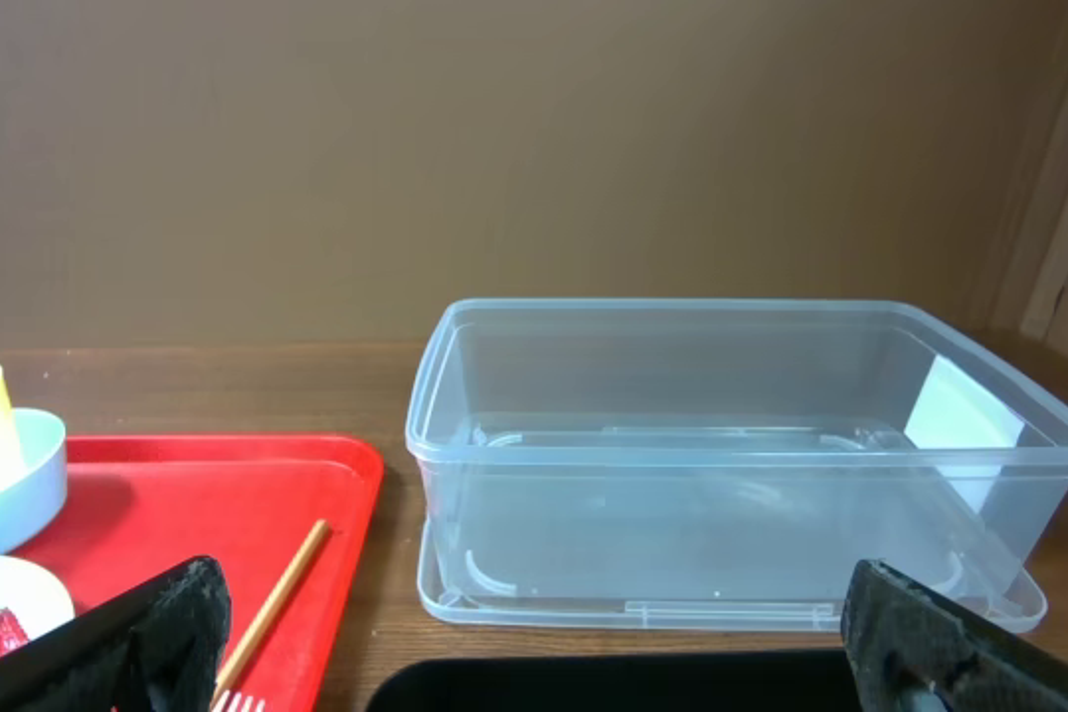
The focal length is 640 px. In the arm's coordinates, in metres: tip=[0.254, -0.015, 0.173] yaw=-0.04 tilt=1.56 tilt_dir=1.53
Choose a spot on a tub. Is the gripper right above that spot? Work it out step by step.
Tub: at (740, 455)
Where the gripper would land: below the picture
Error right in the picture ≈ 0.086 m
Error up in the picture ≈ 0.158 m
Picture right, in the arm's axes = (cos(yaw), sin(yaw)) = (cos(-0.04), sin(-0.04)) = (0.999, -0.040)
Picture up, in the arm's axes = (-sin(yaw), cos(yaw)) = (0.040, 0.999)
Move = error right * picture right + error up * picture up = 0.086 * (0.999, -0.040) + 0.158 * (0.040, 0.999) = (0.092, 0.154) m
Goal = tip + move = (0.254, -0.015) + (0.092, 0.154) = (0.346, 0.139) m
Length of the move = sqrt(0.092^2 + 0.154^2) = 0.179 m
Lined up (within 0.02 m)? 0.179 >= 0.02, so no
